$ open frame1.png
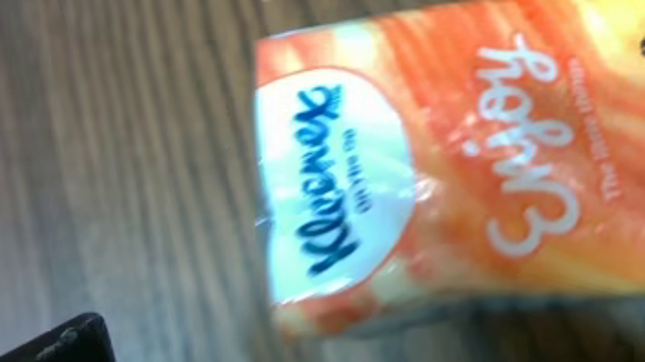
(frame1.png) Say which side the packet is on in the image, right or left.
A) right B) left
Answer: A
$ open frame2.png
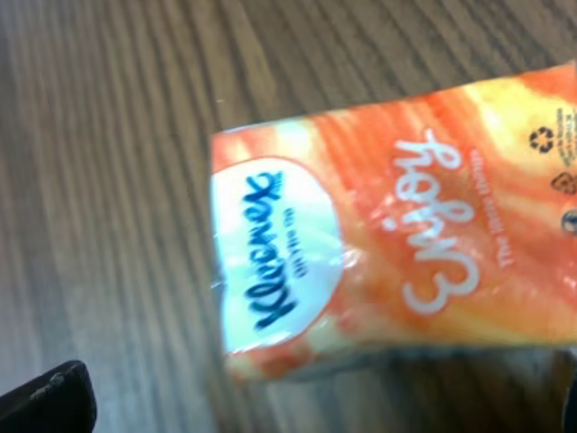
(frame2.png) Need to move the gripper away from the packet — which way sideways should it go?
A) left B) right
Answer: A
